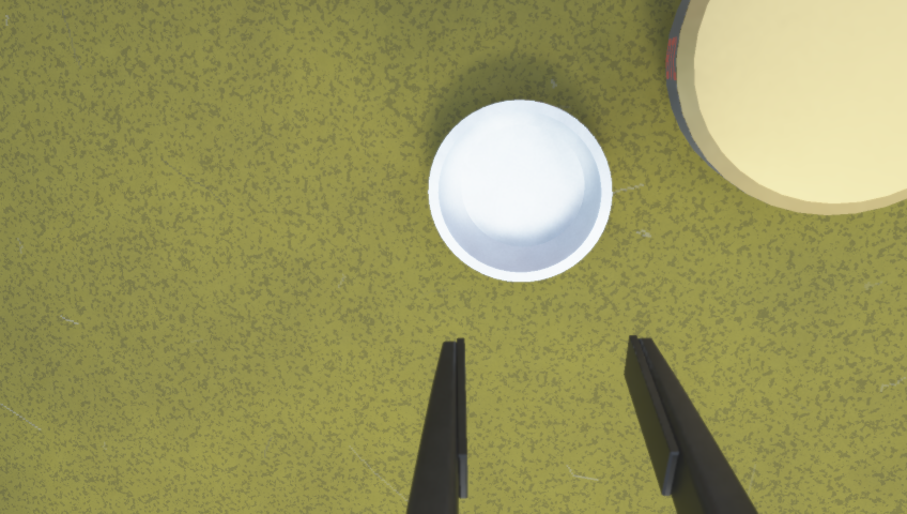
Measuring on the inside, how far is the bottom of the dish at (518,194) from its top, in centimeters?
1.4 cm

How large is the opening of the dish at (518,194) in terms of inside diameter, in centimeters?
5.2 cm

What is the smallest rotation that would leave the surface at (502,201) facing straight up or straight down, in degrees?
0 degrees

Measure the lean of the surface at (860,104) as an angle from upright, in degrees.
90 degrees

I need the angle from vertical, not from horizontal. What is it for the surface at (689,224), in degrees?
90 degrees

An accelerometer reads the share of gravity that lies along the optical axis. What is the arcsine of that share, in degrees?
72 degrees

